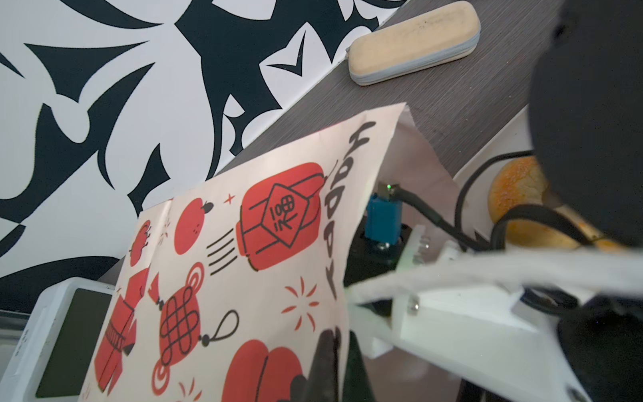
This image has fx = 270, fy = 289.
From the viewpoint of this photo, the spot at x=439, y=50 is 339 millimeters away.
The camera's distance to the spot at x=128, y=264 comes out to 250 millimeters.
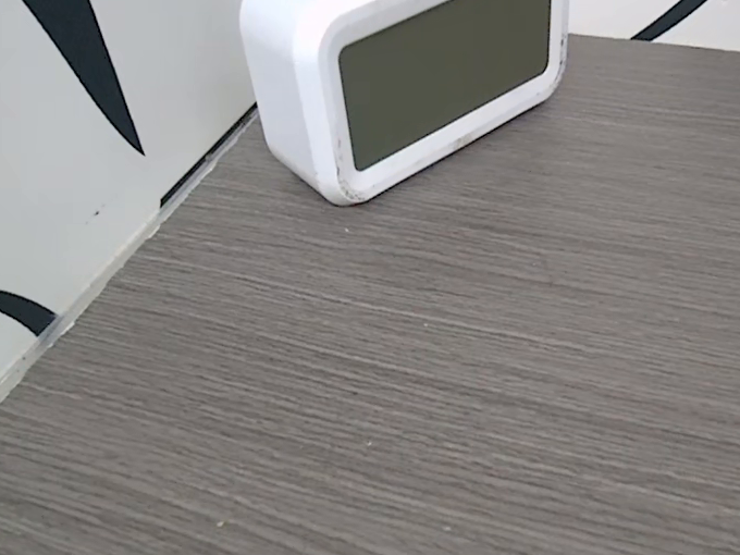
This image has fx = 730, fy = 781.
From the viewpoint of this photo, the spot at x=262, y=155 is 350 millimeters away.
The camera's distance to the spot at x=523, y=123 comes out to 348 millimeters.
